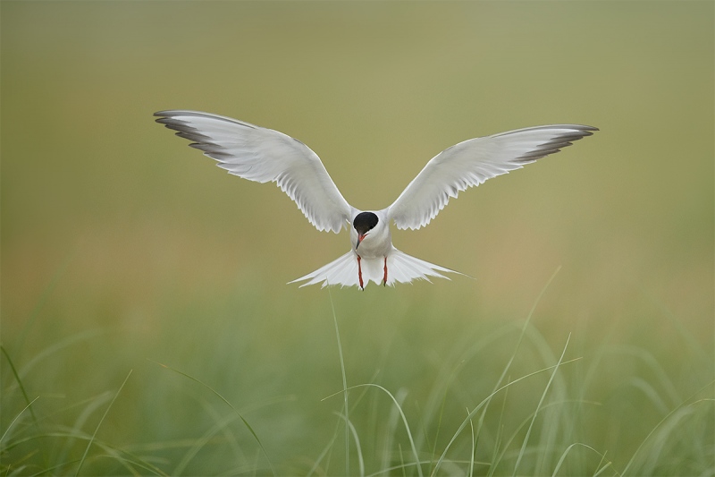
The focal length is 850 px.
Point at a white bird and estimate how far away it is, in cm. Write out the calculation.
Location: (340, 214)
Edges: (157, 121), (586, 135)
Span in pixels = sqrt((586 - 157)**2 + (135 - 121)**2) = 429 px
True span ~ 68.0 cm
Distance = focal length * true span / span in pixels = 850 * 68.0 / 429 = 134.7 cm
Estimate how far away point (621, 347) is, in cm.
176.8
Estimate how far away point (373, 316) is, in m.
1.78
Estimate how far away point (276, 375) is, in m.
1.74
